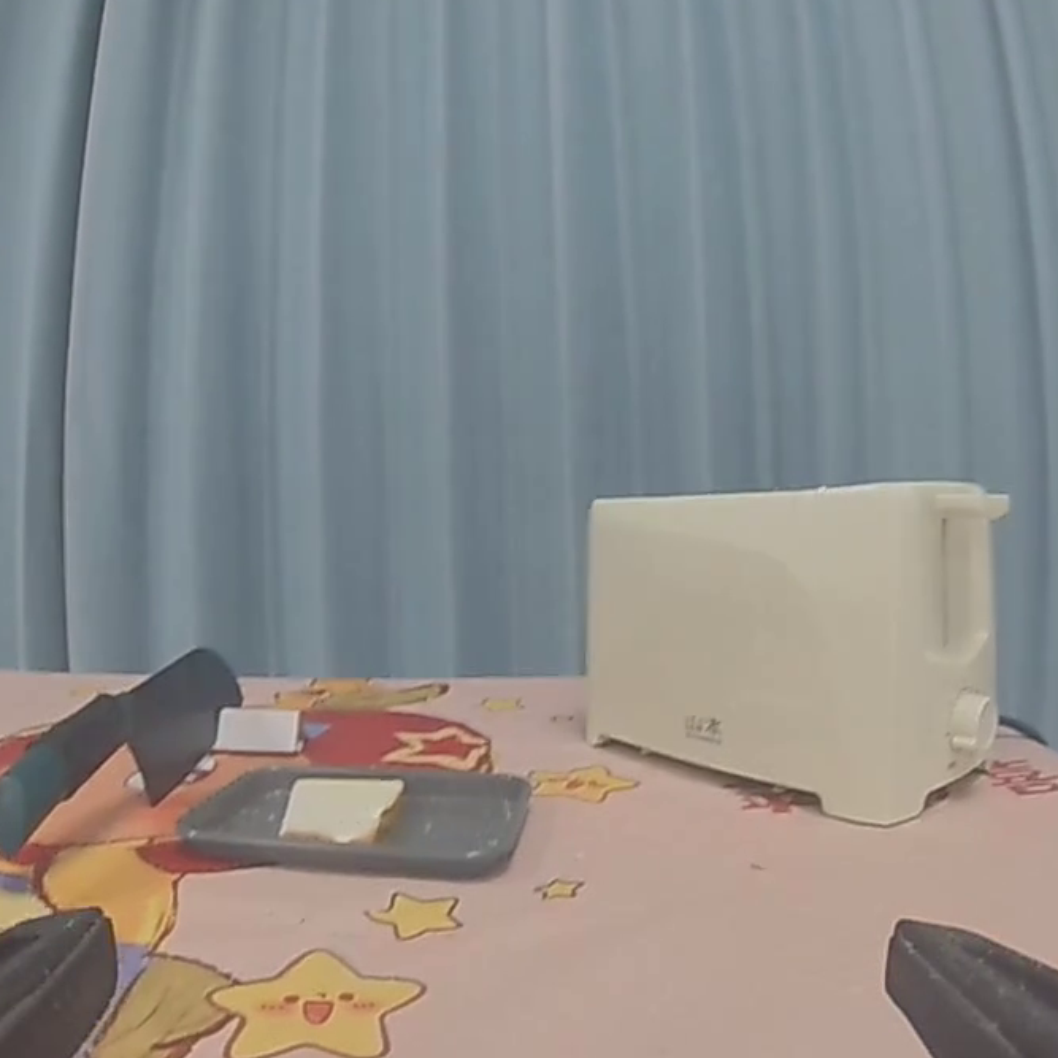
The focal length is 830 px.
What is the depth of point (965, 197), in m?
1.20
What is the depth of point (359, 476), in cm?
126.8
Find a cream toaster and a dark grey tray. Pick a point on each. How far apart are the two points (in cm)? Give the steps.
Cream toaster: pixel (787, 640), depth ≈ 39.7 cm
Dark grey tray: pixel (460, 825), depth ≈ 37.3 cm
Gap in the image plane ≈ 18.0 cm
Depth gap = 39.7 - 37.3 = 2.4 cm
Total distance = √(gap in the image plane² + depth gap²) = √(18.0² + 2.4²) = 18.2 cm
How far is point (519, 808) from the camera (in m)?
0.39
